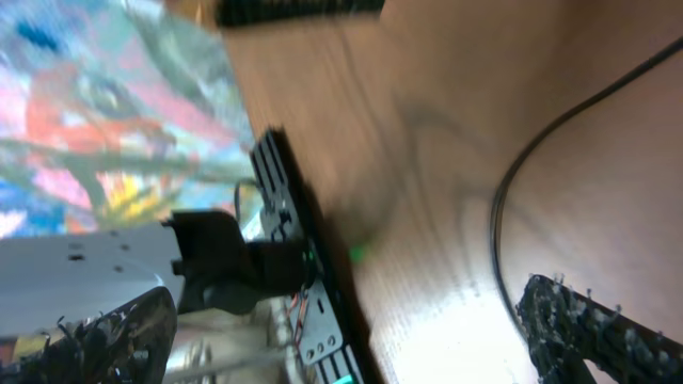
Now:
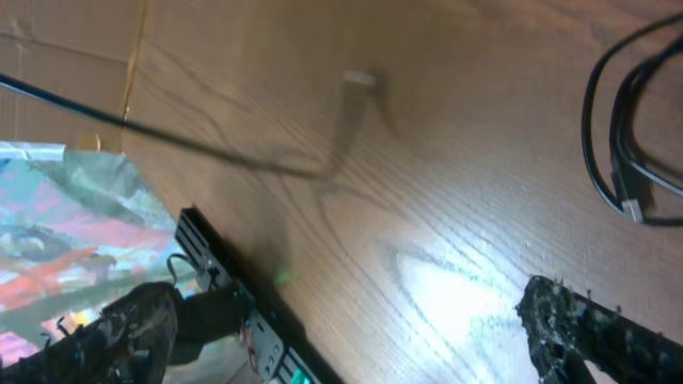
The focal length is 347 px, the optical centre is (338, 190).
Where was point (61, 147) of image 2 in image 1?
[160, 4]
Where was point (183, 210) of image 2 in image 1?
[270, 130]
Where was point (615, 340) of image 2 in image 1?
on the gripper
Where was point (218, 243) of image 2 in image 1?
[298, 186]
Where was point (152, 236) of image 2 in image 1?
[217, 130]
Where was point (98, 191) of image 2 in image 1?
[182, 66]
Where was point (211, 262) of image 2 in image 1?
[285, 205]
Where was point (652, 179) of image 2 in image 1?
out of view
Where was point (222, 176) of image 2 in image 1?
[331, 111]
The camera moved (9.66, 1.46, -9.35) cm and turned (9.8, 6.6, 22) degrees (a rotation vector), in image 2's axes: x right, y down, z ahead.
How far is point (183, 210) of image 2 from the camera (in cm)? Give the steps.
Same point in image 1: (270, 130)
Lens distortion: small
Without the rotation = (270, 130) rotated by (-9.8, -6.6, -22) degrees = (222, 226)
Parallax in x = 222 − 183 = 39 px
Pixels from centre = 222 − 338 = -116 px
Depth = (focal length × move right − pixels from centre × move ahead) / parallax = (347 × 9.66 − (-116) × (-9.35)) / 39 = (3352.02 − 1084.6) / 39 = 2267.42 / 39 = 58.1 cm
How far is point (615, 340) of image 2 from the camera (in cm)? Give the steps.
Same point in image 1: it moves with the camera, so can't triangulate
Depth by eye ≈ 6.5 cm
